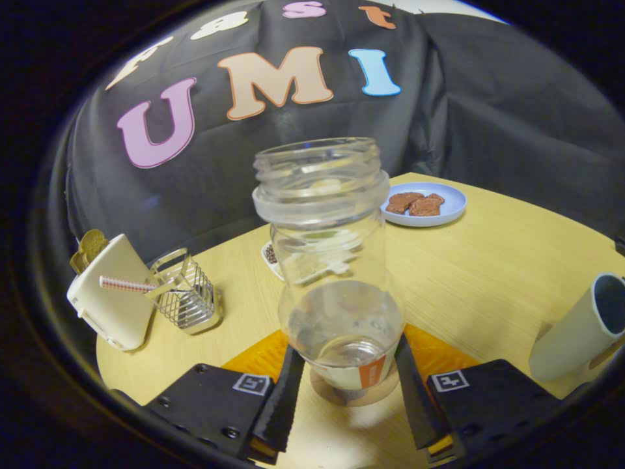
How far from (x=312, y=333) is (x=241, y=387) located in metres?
0.046

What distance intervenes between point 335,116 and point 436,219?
0.478 m

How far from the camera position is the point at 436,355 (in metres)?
0.080

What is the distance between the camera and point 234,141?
20.19 inches

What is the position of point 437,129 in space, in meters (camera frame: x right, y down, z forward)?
(0.462, -0.486, 0.637)

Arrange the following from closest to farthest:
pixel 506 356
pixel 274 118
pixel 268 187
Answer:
1. pixel 268 187
2. pixel 506 356
3. pixel 274 118

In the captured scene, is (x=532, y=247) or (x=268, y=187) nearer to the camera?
(x=268, y=187)

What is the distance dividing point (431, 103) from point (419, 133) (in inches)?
6.97

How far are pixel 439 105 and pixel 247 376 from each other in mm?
1008

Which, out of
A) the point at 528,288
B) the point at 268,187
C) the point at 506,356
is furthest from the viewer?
the point at 528,288

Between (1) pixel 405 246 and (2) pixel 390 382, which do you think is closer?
(2) pixel 390 382

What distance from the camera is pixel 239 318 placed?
24.3 cm

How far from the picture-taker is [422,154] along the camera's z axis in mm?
686

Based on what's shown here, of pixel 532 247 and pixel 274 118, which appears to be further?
pixel 274 118

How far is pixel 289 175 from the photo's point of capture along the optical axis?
0.065 m

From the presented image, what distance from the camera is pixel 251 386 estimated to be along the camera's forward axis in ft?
0.211

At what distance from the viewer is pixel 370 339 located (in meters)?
0.086

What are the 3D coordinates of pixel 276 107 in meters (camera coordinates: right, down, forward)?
(-0.123, -0.406, 0.498)

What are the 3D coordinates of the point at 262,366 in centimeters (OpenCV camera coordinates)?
(-3.0, 7.6, 8.8)

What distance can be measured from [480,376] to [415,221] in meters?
0.311

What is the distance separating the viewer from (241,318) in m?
0.242

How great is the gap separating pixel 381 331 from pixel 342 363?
0.027 metres

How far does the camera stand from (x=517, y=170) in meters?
0.466
